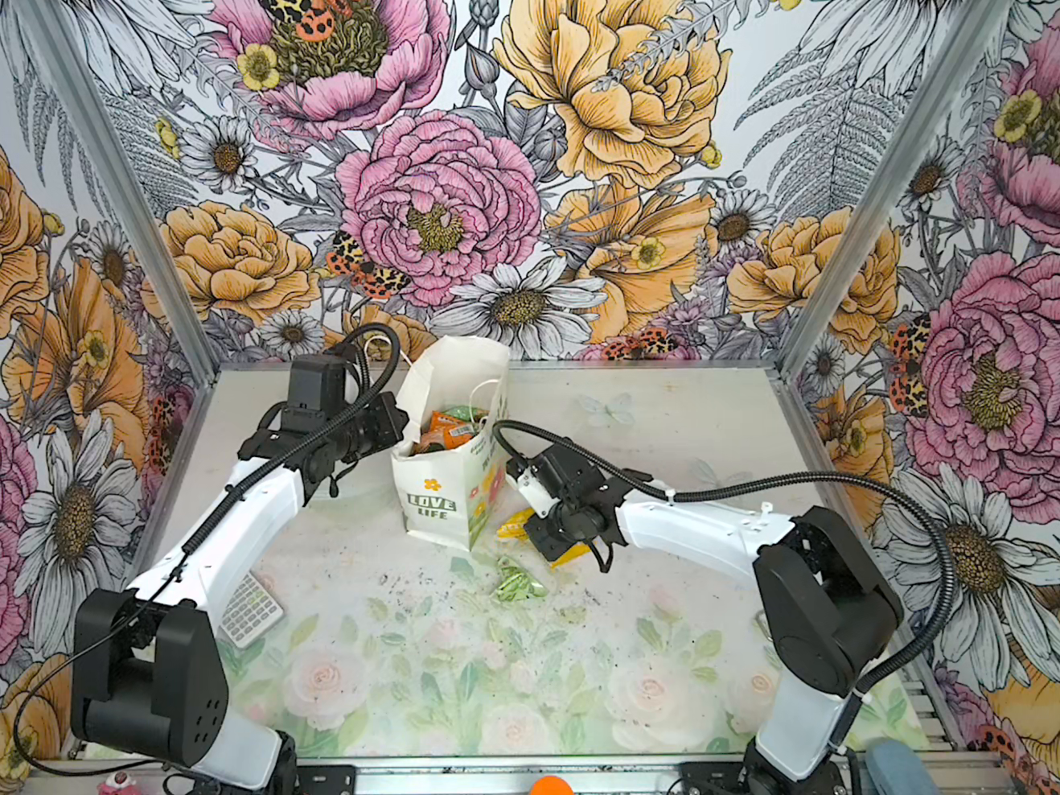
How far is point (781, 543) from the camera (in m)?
0.517
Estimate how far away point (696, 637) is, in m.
0.888
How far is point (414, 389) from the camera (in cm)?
89.6
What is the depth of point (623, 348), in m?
1.258
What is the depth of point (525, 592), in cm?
90.9
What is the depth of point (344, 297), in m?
1.150
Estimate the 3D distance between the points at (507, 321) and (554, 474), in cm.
51.3
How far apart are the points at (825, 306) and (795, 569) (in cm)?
84.3
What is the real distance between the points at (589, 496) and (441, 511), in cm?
27.9
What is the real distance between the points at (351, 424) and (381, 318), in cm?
50.1
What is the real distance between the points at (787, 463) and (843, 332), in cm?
26.5
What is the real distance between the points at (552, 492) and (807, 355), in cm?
75.7
